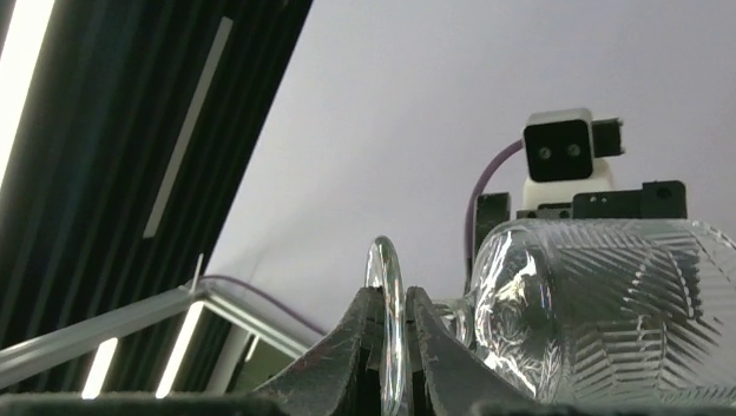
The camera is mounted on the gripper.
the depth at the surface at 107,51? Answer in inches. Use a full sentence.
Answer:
Measured from the camera, the surface at 107,51 is 81.0 in away.
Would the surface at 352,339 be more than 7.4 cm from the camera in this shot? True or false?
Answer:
true
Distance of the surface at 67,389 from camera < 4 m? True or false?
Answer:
true
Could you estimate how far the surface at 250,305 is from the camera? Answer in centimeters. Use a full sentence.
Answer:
Seen from the camera, the surface at 250,305 lies at a depth of 96.8 cm.
